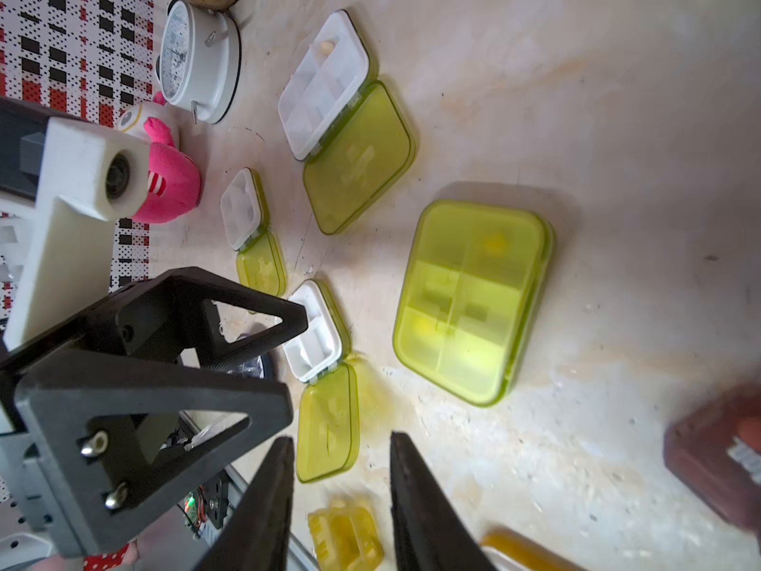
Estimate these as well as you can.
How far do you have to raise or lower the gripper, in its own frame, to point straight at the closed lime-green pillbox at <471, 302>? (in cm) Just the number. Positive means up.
+0.3

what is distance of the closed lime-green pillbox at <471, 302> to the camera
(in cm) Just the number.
16.8

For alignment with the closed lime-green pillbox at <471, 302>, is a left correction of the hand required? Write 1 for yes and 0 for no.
0

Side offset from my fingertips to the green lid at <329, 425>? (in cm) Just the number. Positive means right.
-0.6

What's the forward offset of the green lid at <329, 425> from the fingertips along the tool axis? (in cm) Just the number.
10.4

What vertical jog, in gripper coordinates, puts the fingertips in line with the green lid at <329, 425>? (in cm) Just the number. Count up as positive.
-10.6

